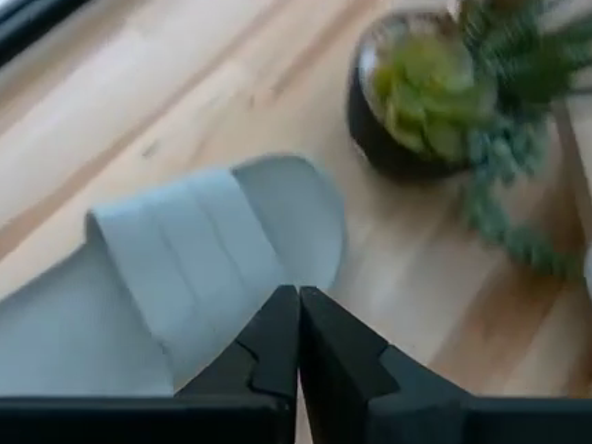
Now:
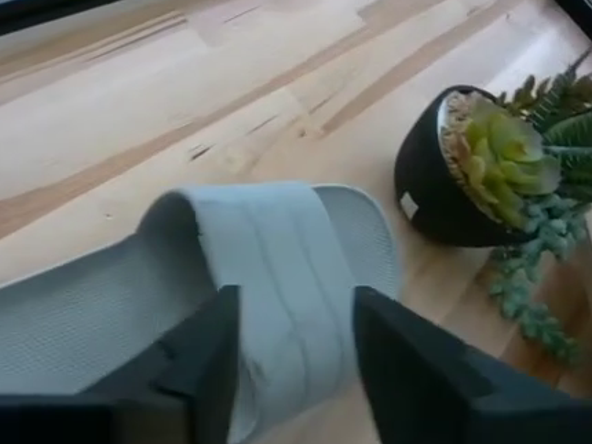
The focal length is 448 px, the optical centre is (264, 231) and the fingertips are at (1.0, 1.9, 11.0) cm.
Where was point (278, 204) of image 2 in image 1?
[188, 201]
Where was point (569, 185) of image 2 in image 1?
[512, 100]
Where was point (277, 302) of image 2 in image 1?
[185, 292]
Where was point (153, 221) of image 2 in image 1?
[94, 232]
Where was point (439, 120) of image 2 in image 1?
[363, 65]
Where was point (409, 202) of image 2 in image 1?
[360, 150]
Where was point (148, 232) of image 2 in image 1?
[95, 241]
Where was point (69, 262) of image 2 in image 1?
[31, 281]
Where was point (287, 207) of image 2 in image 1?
[197, 201]
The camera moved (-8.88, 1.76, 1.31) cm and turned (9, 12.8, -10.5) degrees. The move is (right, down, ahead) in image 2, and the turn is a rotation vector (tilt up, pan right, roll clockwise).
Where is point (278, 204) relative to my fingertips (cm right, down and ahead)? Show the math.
In image 1: (188, 201)
Lens distortion: small
With the camera's turn undone = (188, 201) rotated by (-9, -12.8, 10.5) degrees = (80, 248)
Parallax in x = 80 - 278 = -198 px
Pixels from centre = 80 - 264 = -184 px
Depth = (focal length * move right - pixels from centre * move ahead) / parallax = (448 * (-8.88) - (-184) * 1.31) / (-198) = (-3978.24 - (-241.04)) / (-198) = -3737.2 / (-198) = 18.9 cm
Right of the camera = (x - centre x) * depth / focal length = (278 - 264) * 18.9 / 448 = 0.6 cm
Down from the camera = (y - centre y) * depth / focal length = (204 - 231) * 18.9 / 448 = -1.1 cm
Offset = (right, down, depth) - fingertips = (0.6, -1.1, 18.9) - (1.0, 1.9, 11.0) = (-0.4, -3.0, 7.9) cm
Between the fingers? no
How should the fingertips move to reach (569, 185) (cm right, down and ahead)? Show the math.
In image 1: (512, 100)
Lens distortion: small
With the camera's turn undone = (512, 100) rotated by (-9, -12.8, 10.5) degrees = (401, 215)
Parallax in x = 401 - 569 = -168 px
Pixels from centre = 401 - 264 = 137 px
Depth = (focal length * move right - pixels from centre * move ahead) / parallax = (448 * (-8.88) - 137 * 1.31) / (-168) = (-3978.24 - 179.47) / (-168) = -4157.71 / (-168) = 24.7 cm
Right of the camera ≈ 17.0 cm
Down from the camera ≈ -2.6 cm
Offset = (right, down, depth) - fingertips = (17.0, -2.6, 24.7) - (1.0, 1.9, 11.0) = (16.0, -4.5, 13.7) cm
Between the fingers? no
